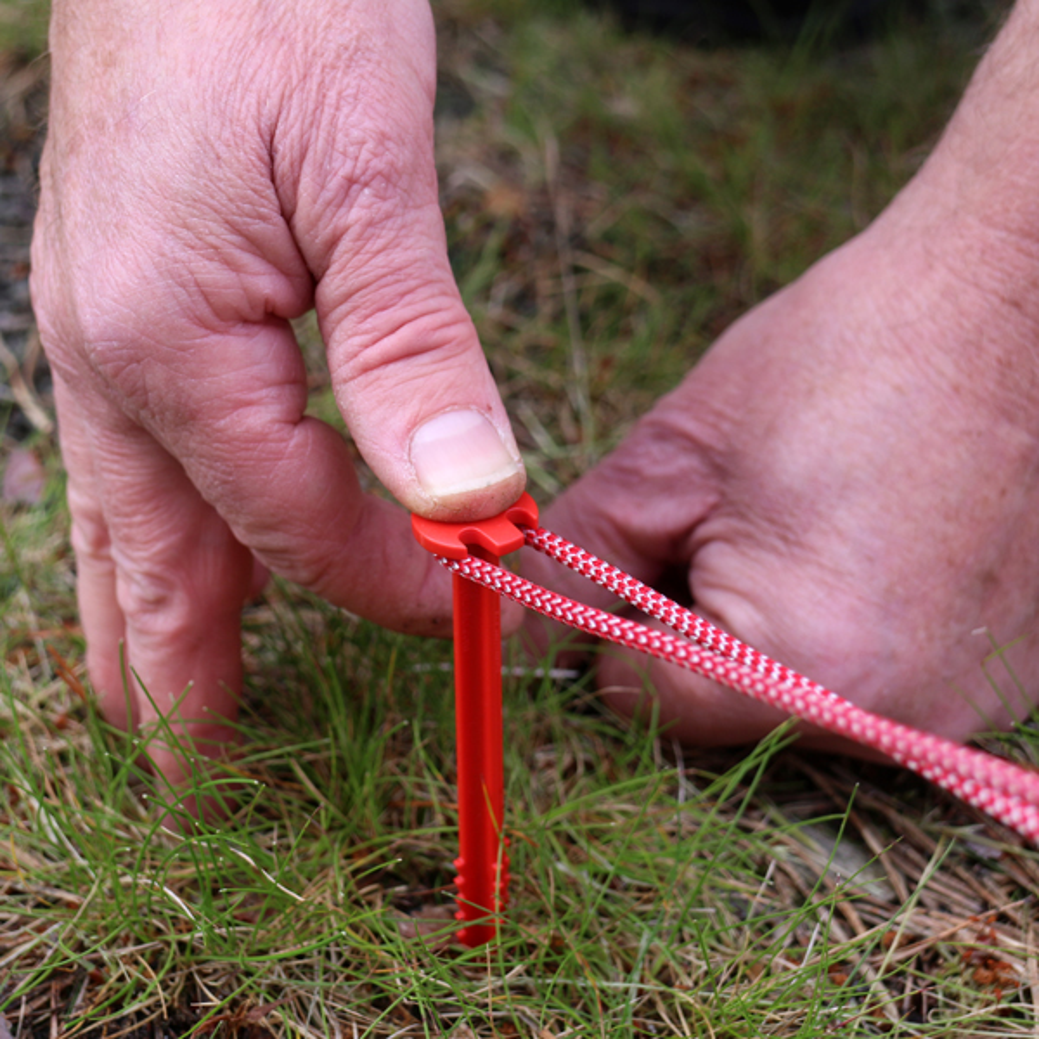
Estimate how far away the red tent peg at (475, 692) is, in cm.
50.3
